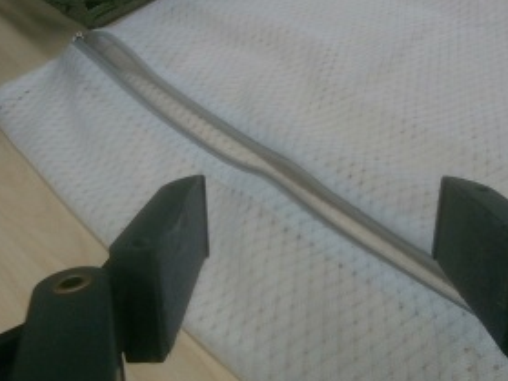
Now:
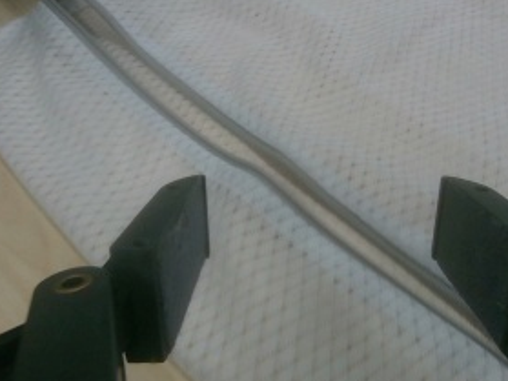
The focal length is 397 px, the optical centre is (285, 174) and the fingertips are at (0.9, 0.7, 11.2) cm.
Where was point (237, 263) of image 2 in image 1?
[251, 254]
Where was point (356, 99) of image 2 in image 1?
[354, 108]
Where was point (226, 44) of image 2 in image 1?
[234, 68]
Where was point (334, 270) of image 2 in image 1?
[338, 257]
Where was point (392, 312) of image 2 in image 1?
[393, 290]
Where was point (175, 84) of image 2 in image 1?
[190, 106]
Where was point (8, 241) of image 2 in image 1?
[52, 248]
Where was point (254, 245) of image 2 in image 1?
[265, 238]
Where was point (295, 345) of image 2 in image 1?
[306, 321]
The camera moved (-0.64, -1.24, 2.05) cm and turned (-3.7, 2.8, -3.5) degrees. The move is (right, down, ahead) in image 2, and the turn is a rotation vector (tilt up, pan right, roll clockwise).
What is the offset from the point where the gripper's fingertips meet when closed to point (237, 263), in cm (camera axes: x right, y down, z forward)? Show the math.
Match in image 1: (251, 254)
Lens distortion: small
Corrected for the turn = (251, 254) rotated by (3.7, -2.8, 3.5) degrees = (228, 225)
Parallax in y = 225 - 263 = -38 px
Pixels from centre = 225 - 174 = 51 px
Depth = (focal length · move down - pixels from centre · move ahead) / parallax = (397 · (-1.24) - 51 · 2.05) / (-38) = (-492.28 - 104.55) / (-38) = -596.83 / (-38) = 15.7 cm
Right of the camera = (x - centre x) · depth / focal length = (237 - 285) · 15.7 / 397 = -1.9 cm
Down from the camera = (y - centre y) · depth / focal length = (263 - 174) · 15.7 / 397 = 3.5 cm
From the fingertips = (right, down, depth) - fingertips = (-1.9, 3.5, 15.7) - (0.9, 0.7, 11.2) = (-2.8, 2.8, 4.5) cm
Between the fingers? no
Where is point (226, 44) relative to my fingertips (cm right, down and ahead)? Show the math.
Match in image 1: (234, 68)
Lens distortion: small
Corrected for the turn = (234, 68) rotated by (3.7, -2.8, 3.5) degrees = (220, 36)
Parallax in y = 36 - 44 = -8 px, too small to triangulate
Depth ≈ 23.8 cm
Right of the camera = (x - centre x) · depth / focal length = (226 - 285) · 23.8 / 397 = -3.5 cm
Down from the camera = (y - centre y) · depth / focal length = (44 - 174) · 23.8 / 397 = -7.8 cm
From the fingertips = (right, down, depth) - fingertips = (-3.5, -7.8, 23.8) - (0.9, 0.7, 11.2) = (-4.4, -8.5, 12.6) cm
Between the fingers? no
